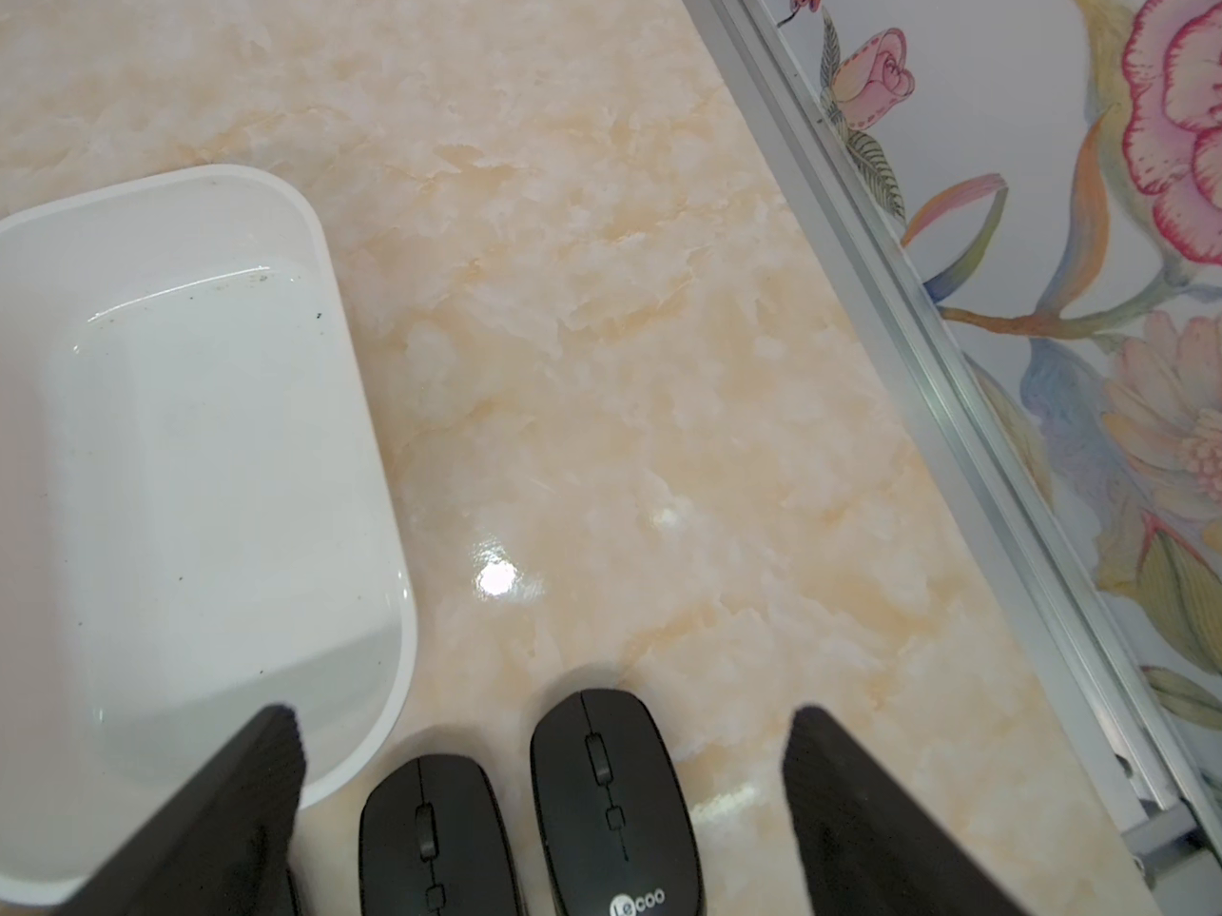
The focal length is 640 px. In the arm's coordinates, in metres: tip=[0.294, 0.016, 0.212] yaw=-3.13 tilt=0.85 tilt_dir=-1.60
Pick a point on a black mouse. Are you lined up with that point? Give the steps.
Black mouse: pixel (625, 869)
Going straight down, the gripper lands at: (529, 702)
Gap right in the image ≈ 0.036 m
Gap up in the image ≈ -0.051 m
Image right, in the arm's axes = (cos(yaw), sin(yaw)) = (cos(-3.13), sin(-3.13)) = (-1.000, -0.012)
Image up, in the arm's axes = (-sin(yaw), cos(yaw)) = (0.012, -1.000)
Move = gap right × image right + gap up × image up = 0.036 × (-1.000, -0.012) + (-0.051) × (0.012, -1.000) = (-0.037, 0.051) m
Goal = tip + move = (0.294, 0.016) + (-0.037, 0.051) = (0.257, 0.067) m
Length of the move = √((-0.037)² + 0.051²) = 0.063 m
Lined up (within 0.02 m)? 0.063 ≥ 0.02, so no
